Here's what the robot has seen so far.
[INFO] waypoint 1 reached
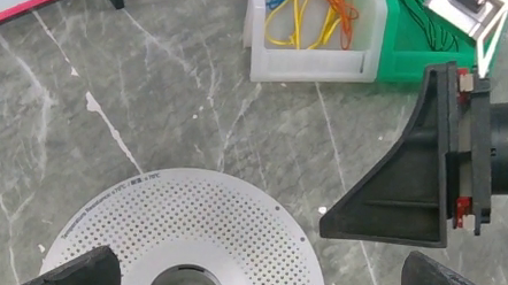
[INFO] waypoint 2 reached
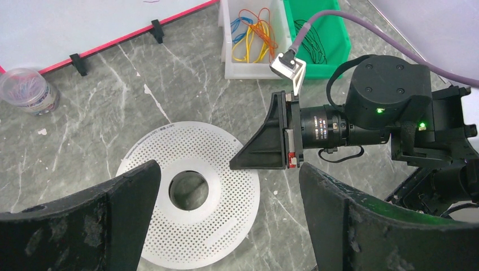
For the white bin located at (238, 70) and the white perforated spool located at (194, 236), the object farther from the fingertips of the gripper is the white bin.
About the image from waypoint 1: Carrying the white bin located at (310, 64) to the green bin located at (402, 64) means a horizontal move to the right in the frame.
